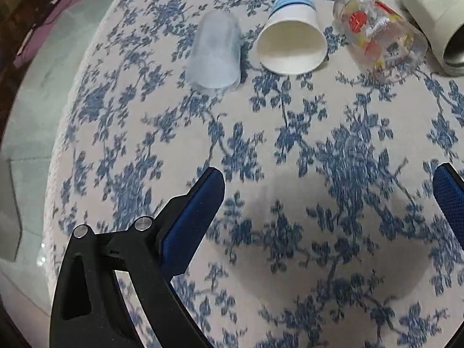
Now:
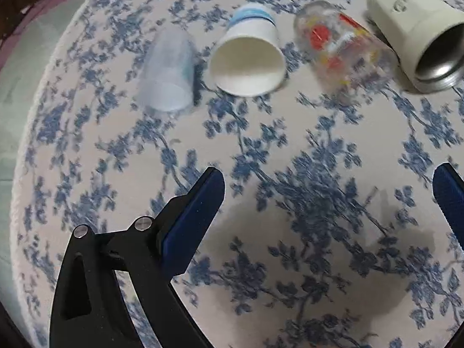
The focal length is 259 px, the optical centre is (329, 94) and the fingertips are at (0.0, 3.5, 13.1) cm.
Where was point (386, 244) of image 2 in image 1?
[413, 211]
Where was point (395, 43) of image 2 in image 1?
[426, 29]
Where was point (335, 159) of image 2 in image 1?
[370, 132]
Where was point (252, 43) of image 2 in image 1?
[295, 26]
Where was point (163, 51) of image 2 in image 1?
[209, 33]
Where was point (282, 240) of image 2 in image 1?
[320, 203]
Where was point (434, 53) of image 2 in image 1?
[461, 39]
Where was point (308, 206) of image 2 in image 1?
[344, 173]
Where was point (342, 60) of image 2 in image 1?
[377, 44]
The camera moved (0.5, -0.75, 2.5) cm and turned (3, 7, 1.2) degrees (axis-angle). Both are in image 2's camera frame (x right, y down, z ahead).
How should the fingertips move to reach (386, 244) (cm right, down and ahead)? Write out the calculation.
In image 1: (413, 211)
Lens distortion: too large to triangulate
Depth by eye ≈ 17.3 cm
Right of the camera ≈ 4.4 cm
Down from the camera ≈ 11.5 cm
Offset = (right, down, depth) - fingertips = (4.4, 11.5, 17.3) - (0.0, 3.5, 13.1) = (4.4, 8.0, 4.2) cm
Between the fingers? no
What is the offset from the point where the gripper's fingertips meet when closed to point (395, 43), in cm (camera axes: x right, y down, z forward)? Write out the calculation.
In image 1: (426, 29)
Lens distortion: small
With the camera's turn undone = (426, 29) rotated by (-3, -7, -1.2) degrees = (389, 44)
Disparity in x = 389 - 395 = -6 px, too small to triangulate
Depth by eye ≈ 25.6 cm
Right of the camera ≈ 6.7 cm
Down from the camera ≈ -5.3 cm
Offset = (right, down, depth) - fingertips = (6.7, -5.3, 25.6) - (0.0, 3.5, 13.1) = (6.7, -8.8, 12.5) cm
Between the fingers? no
